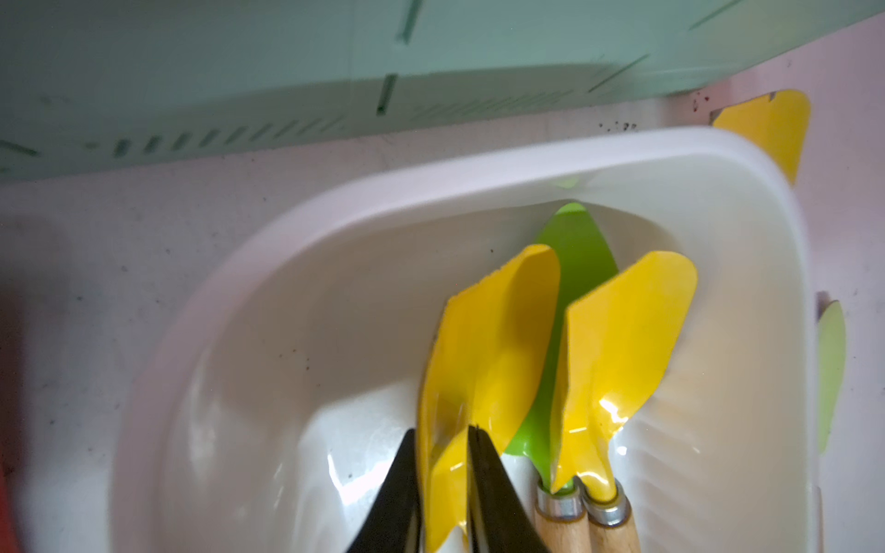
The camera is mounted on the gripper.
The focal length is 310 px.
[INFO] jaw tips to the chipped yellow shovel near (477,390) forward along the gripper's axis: 0.015m
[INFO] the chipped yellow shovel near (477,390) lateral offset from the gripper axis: Right by 0.011m
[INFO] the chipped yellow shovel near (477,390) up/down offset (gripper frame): Up by 0.006m
